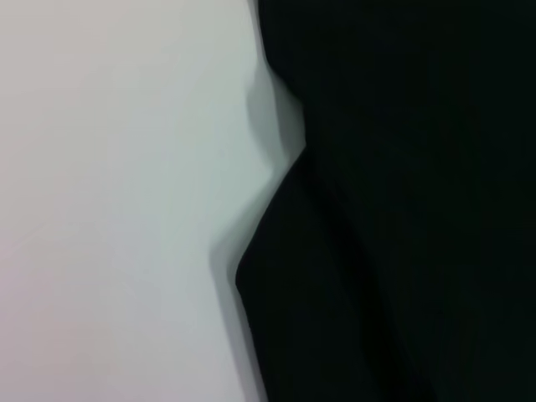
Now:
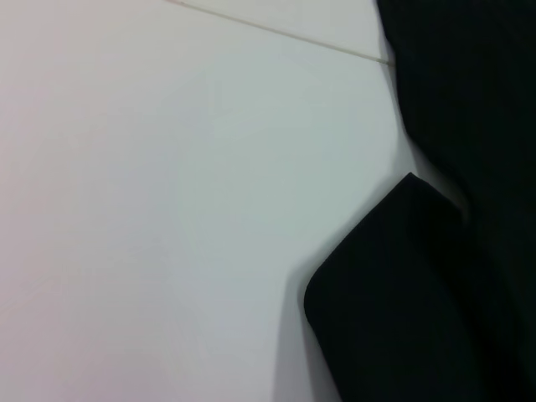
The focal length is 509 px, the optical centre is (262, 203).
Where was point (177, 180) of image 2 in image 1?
out of view
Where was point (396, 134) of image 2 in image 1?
[256, 63]
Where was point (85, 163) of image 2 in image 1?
out of view
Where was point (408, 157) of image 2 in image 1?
[270, 90]
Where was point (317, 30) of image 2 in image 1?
out of view
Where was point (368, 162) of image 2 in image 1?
[221, 97]
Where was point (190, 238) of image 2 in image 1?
out of view
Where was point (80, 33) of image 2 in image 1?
out of view
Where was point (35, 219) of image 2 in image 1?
out of view
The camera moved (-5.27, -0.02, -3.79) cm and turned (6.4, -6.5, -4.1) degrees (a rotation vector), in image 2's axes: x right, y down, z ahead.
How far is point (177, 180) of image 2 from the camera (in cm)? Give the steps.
In image 1: out of view, so can't triangulate
Depth ≈ 26.2 cm
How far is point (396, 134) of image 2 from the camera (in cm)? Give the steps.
In image 1: (256, 63)
Lens distortion: small
With the camera's turn undone = (256, 63) rotated by (-6.4, 6.5, 4.1) degrees = (321, 124)
Disparity in x = 321 - 396 = -75 px
Pixels from centre = 321 - 262 = 59 px
Depth = (focal length * move right - pixels from centre * move ahead) / disparity = (509 * (-5.27) - 59 * (-3.79)) / (-75) = (-2682.43 - (-223.61)) / (-75) = -2458.82 / (-75) = 32.8 cm
